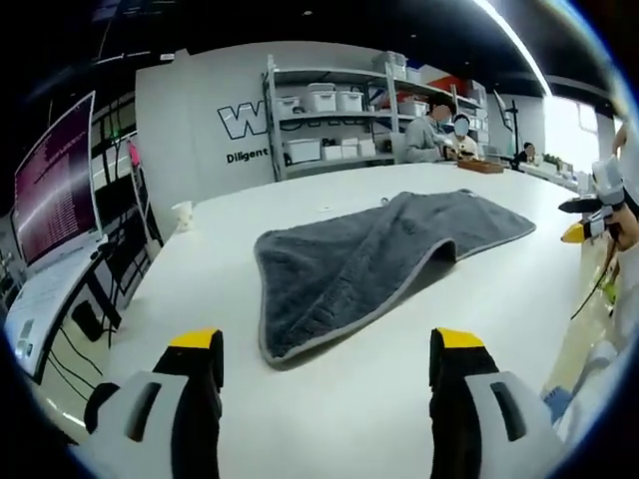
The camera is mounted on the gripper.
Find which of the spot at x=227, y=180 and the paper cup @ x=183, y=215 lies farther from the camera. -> Looks like the spot at x=227, y=180.
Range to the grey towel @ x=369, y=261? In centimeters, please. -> Roughly 30.4 cm.
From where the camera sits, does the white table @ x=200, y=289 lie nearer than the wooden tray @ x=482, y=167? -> yes
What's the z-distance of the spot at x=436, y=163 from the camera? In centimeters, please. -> Depth: 138.4 cm.
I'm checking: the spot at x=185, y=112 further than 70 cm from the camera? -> yes
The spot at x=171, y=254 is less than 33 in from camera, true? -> yes
